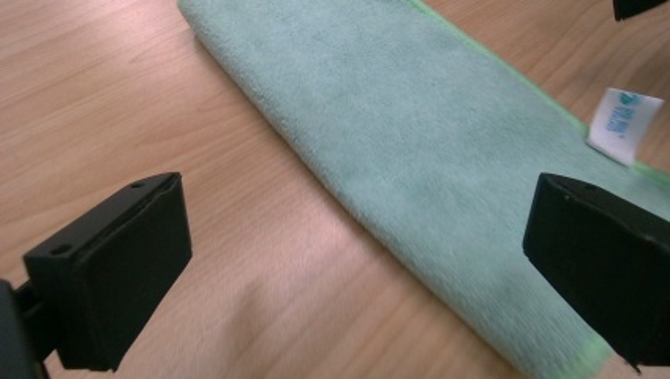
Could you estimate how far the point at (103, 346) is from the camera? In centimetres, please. I'd estimate 6 centimetres.
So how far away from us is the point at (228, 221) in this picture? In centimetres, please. It's 15 centimetres away.
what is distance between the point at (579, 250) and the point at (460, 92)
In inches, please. About 5 inches, straight-line.
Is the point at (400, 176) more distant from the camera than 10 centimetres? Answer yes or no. yes
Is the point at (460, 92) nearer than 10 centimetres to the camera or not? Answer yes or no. no
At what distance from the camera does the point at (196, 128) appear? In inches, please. Around 7 inches.
